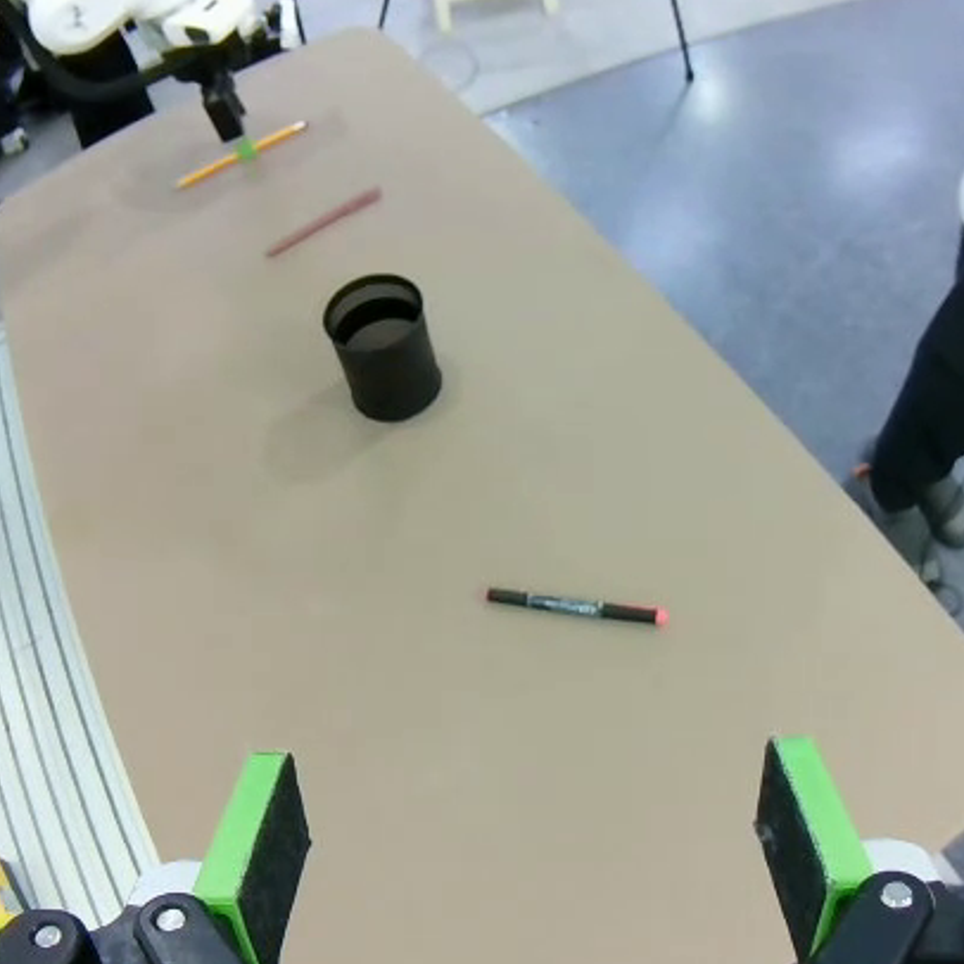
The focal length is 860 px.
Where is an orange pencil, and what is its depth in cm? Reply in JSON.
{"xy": [283, 134], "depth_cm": 95.2}
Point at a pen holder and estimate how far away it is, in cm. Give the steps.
Location: (371, 321)
Endpoints: (359, 279), (412, 413)
Span in the image = √((412 − 359)² + (413 − 279)²) = 144 px
Real span ≈ 12.3 cm
Depth = focal length × real span / span in the image = 860 × 12.3 / 144 = 73.5 cm
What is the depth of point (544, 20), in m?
2.668
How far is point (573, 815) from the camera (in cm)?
56.3
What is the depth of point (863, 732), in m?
0.570
